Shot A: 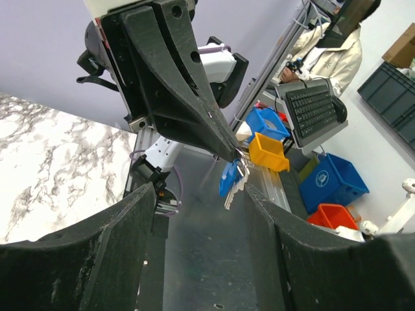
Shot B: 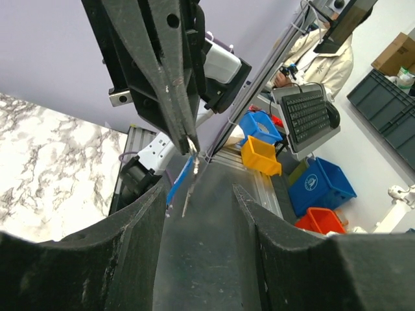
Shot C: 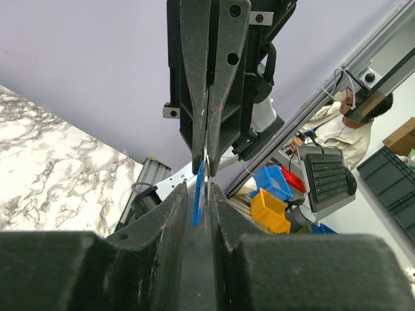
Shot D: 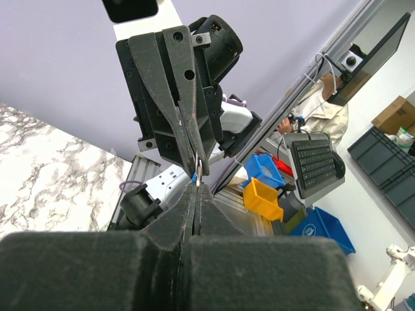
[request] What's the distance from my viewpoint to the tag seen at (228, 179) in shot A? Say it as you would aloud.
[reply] twenty centimetres
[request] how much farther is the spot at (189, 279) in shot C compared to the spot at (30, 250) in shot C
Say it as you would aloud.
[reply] sixty centimetres
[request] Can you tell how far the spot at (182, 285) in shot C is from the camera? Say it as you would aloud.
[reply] sixty-one centimetres
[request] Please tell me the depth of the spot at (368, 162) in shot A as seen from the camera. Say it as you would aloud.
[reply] two hundred thirty-one centimetres
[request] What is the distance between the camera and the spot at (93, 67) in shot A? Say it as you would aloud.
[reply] twenty-eight centimetres
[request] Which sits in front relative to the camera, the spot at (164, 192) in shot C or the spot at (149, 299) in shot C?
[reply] the spot at (149, 299) in shot C
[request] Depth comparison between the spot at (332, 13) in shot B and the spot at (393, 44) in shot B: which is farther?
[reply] the spot at (393, 44) in shot B
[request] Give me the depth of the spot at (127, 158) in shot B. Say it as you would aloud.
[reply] seventy-seven centimetres
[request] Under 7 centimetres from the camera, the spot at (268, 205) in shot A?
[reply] no
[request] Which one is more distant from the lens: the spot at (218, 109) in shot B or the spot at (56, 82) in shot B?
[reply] the spot at (56, 82) in shot B
